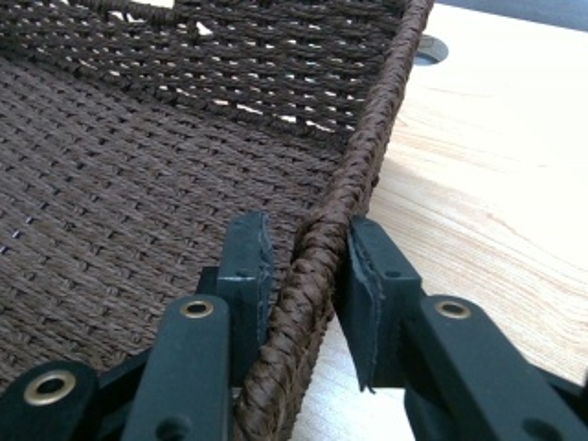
Q: Not the pixel distance, the real one: how far is the spot at pixel (32,333) from the spot at pixel (166,236)?
A. 3.4 cm
B. 7.6 cm
C. 5.1 cm
A: B
Q: The spot at pixel (247,410) closer than the spot at pixel (96,342)?
A. No
B. Yes
A: B
Q: How much more distant from the viewpoint is the spot at pixel (166,236) than the spot at pixel (32,333)?
A. 1.6 cm
B. 3.4 cm
A: B
